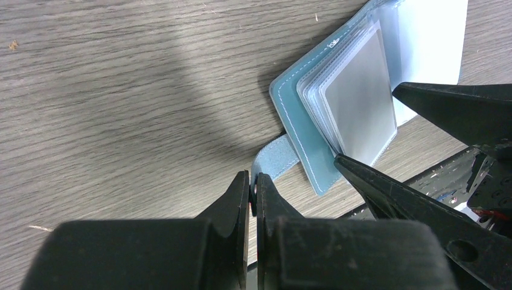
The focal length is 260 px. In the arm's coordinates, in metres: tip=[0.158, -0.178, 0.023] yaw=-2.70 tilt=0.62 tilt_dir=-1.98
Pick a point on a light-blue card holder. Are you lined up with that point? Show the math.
Light-blue card holder: at (422, 24)
Going straight down, the gripper lands at: (240, 166)
Error right in the picture ≈ 0.125 m
Error up in the picture ≈ 0.078 m
Picture right, in the arm's axes = (cos(yaw), sin(yaw)) = (cos(-2.70), sin(-2.70)) = (-0.904, -0.427)
Picture up, in the arm's axes = (-sin(yaw), cos(yaw)) = (0.427, -0.904)
Move = error right · picture right + error up · picture up = 0.125 · (-0.904, -0.427) + 0.078 · (0.427, -0.904) = (-0.080, -0.124) m
New position = tip + move = (0.158, -0.178) + (-0.080, -0.124) = (0.078, -0.302) m
Length of the move = √((-0.080)² + (-0.124)²) = 0.148 m
Lined up (within 0.02 m)? 0.148 ≥ 0.02, so no
